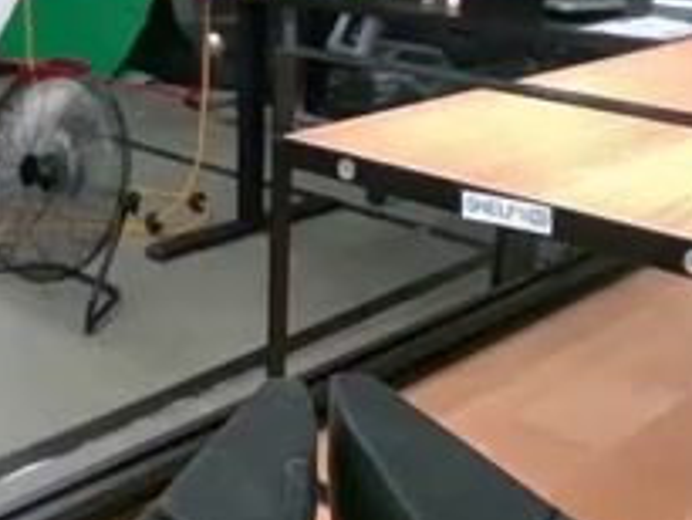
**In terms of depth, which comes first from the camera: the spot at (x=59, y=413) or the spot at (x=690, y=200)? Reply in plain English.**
It looks like the spot at (x=690, y=200) is nearer.

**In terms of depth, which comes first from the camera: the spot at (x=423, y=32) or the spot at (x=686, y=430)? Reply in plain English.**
It looks like the spot at (x=686, y=430) is nearer.

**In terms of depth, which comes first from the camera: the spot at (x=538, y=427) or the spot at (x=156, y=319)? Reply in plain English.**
It looks like the spot at (x=538, y=427) is nearer.

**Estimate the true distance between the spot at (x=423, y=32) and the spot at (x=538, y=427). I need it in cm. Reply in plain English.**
That's roughly 217.8 centimetres.

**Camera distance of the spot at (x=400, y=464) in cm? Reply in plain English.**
It's 8.4 centimetres away.

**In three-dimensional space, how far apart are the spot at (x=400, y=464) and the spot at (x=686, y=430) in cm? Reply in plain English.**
About 47.8 centimetres, straight-line.

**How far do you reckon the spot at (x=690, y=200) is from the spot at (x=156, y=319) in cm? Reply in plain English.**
Looks like 256.8 centimetres.

